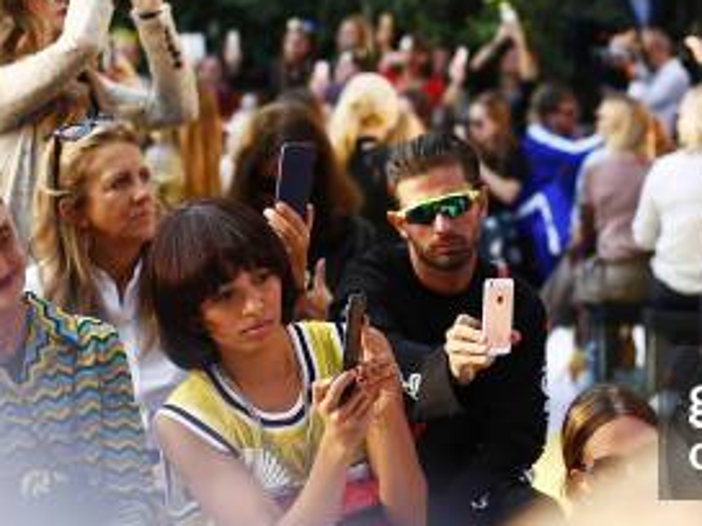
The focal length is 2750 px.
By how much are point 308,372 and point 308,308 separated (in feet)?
3.46

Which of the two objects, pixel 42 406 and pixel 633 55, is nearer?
pixel 42 406

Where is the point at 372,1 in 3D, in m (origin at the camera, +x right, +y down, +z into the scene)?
(0.15, -1.81, 19.05)

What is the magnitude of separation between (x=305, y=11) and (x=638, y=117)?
769cm

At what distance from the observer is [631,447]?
4825mm

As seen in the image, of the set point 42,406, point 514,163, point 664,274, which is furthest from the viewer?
point 514,163

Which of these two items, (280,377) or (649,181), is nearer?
(280,377)

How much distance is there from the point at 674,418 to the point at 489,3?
15.2m

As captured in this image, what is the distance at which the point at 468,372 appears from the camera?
4.76 meters

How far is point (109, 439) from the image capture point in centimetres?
444

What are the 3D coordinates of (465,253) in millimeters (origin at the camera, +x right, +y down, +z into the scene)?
(222, -17, 5324)

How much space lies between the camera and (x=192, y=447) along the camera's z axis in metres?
4.51

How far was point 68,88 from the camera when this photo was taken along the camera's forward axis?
6.07 m

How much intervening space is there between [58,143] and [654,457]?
1.50m

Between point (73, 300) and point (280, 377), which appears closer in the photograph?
point (280, 377)

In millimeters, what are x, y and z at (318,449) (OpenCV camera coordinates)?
(-52, 303, 4474)

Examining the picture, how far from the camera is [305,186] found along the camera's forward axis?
5460 millimetres

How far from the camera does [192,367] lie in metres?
4.62

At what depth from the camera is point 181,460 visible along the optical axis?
4534 mm

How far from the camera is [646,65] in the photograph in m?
18.1

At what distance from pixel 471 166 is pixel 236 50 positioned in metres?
12.1

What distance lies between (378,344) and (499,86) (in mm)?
13042

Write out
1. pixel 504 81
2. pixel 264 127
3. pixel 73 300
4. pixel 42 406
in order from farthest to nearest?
pixel 504 81 → pixel 264 127 → pixel 73 300 → pixel 42 406
